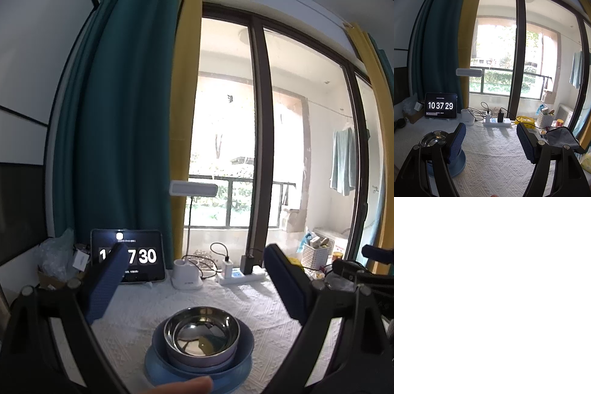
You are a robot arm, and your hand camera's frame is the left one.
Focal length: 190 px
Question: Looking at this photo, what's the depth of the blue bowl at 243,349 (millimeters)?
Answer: 221 millimetres.

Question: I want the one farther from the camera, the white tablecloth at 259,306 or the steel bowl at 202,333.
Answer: The white tablecloth.

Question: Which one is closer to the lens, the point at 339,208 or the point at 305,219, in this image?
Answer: The point at 339,208.

